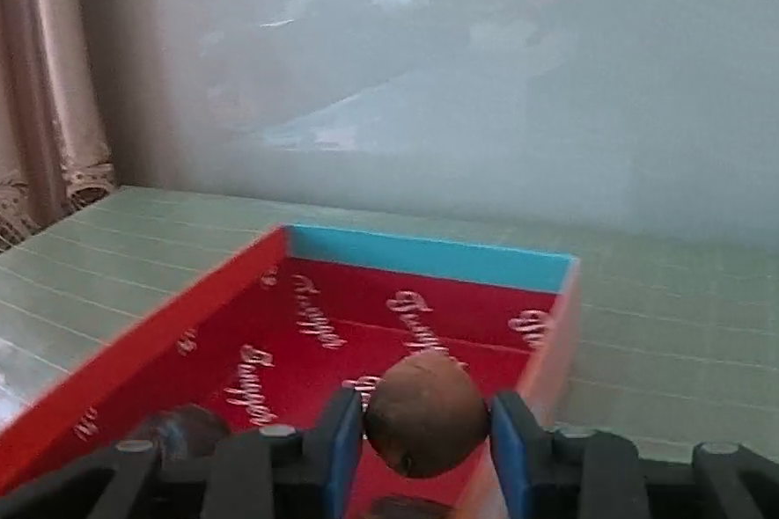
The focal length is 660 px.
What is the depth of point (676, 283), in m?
0.391
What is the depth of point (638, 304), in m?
0.373
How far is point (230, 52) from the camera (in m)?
0.590
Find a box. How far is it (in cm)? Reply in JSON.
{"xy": [307, 312], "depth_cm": 38.4}
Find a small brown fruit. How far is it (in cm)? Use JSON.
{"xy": [424, 420], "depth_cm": 12.0}
